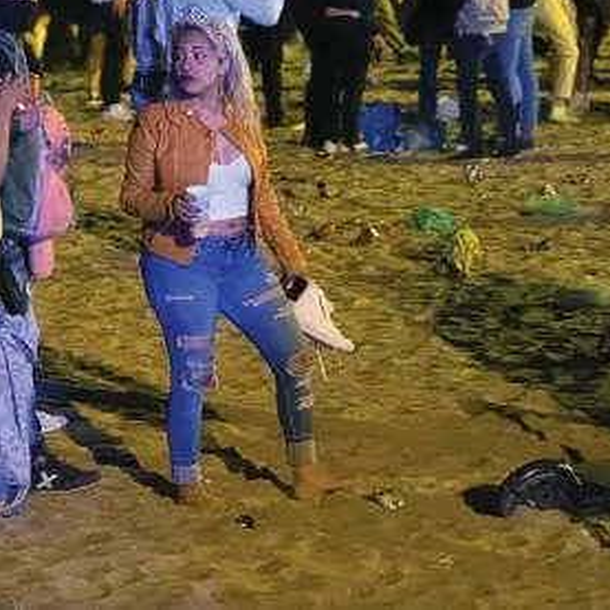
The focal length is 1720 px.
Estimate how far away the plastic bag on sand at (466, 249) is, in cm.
912.5
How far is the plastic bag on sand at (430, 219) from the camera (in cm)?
1014.1
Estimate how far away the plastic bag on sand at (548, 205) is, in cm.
1064.8
